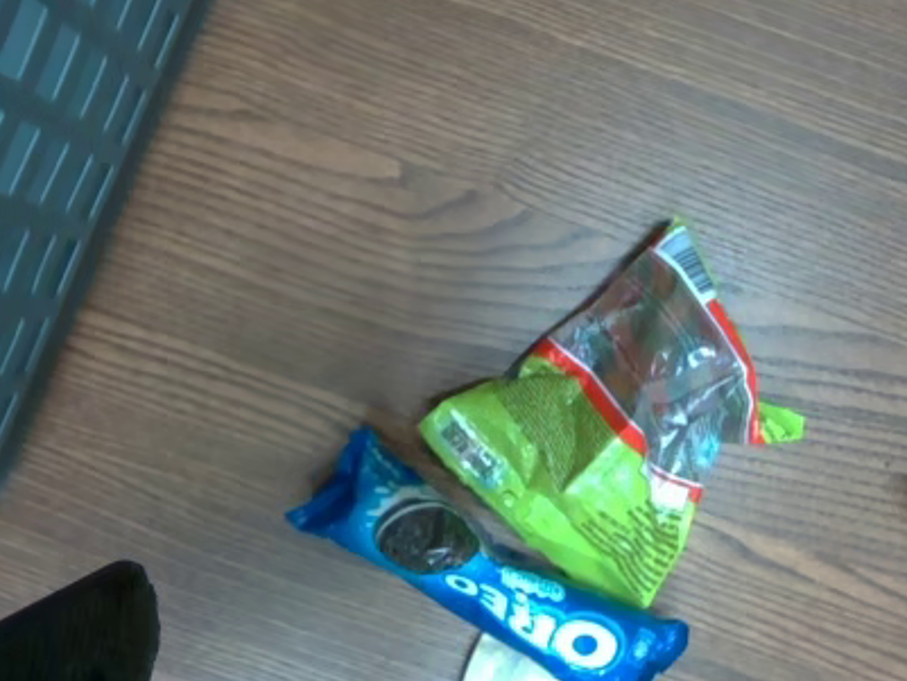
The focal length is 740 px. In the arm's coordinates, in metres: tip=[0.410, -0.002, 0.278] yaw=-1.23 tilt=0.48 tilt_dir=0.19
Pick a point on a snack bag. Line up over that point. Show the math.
Snack bag: at (582, 442)
Going straight down, the gripper lands at: (486, 427)
Gap right in the picture ≈ 0.044 m
Gap up in the picture ≈ -0.006 m
Picture right, in the arm's axes = (cos(yaw), sin(yaw)) = (cos(-1.23), sin(-1.23)) = (0.334, -0.942)
Picture up, in the arm's axes = (-sin(yaw), cos(yaw)) = (0.942, 0.334)
Move = gap right × picture right + gap up × picture up = 0.044 × (0.334, -0.942) + (-0.006) × (0.942, 0.334) = (0.009, -0.043) m
Goal = tip + move = (0.410, -0.002) + (0.009, -0.043) = (0.419, -0.045) m
Distance to move = √(0.009² + (-0.043)²) = 0.044 m
Lined up before the move (within 0.02 m)? 0.044 ≥ 0.02, so no
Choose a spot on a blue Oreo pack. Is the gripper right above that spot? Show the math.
Blue Oreo pack: at (602, 645)
Going straight down, the gripper lands at: (486, 427)
Gap right in the picture ≈ 0.056 m
Gap up in the picture ≈ -0.100 m
Picture right, in the arm's axes = (cos(yaw), sin(yaw)) = (cos(-1.23), sin(-1.23)) = (0.334, -0.942)
Picture up, in the arm's axes = (-sin(yaw), cos(yaw)) = (0.942, 0.334)
Move = gap right × picture right + gap up × picture up = 0.056 × (0.334, -0.942) + (-0.100) × (0.942, 0.334) = (-0.075, -0.086) m
Goal = tip + move = (0.410, -0.002) + (-0.075, -0.086) = (0.335, -0.088) m
Distance to move = √((-0.075)² + (-0.086)²) = 0.114 m
Lined up (within 0.02 m)? 0.114 ≥ 0.02, so no
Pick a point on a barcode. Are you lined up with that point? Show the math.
Barcode: at (677, 250)
Going straight down, the gripper lands at: (486, 427)
Gap right in the picture ≈ 0.091 m
Gap up in the picture ≈ 0.087 m
Picture right, in the arm's axes = (cos(yaw), sin(yaw)) = (cos(-1.23), sin(-1.23)) = (0.334, -0.942)
Picture up, in the arm's axes = (-sin(yaw), cos(yaw)) = (0.942, 0.334)
Move = gap right × picture right + gap up × picture up = 0.091 × (0.334, -0.942) + 0.087 × (0.942, 0.334) = (0.112, -0.057) m
Goal = tip + move = (0.410, -0.002) + (0.112, -0.057) = (0.522, -0.059) m
Distance to move = √(0.112² + (-0.057)²) = 0.126 m
Lined up (within 0.02 m)? 0.126 ≥ 0.02, so no
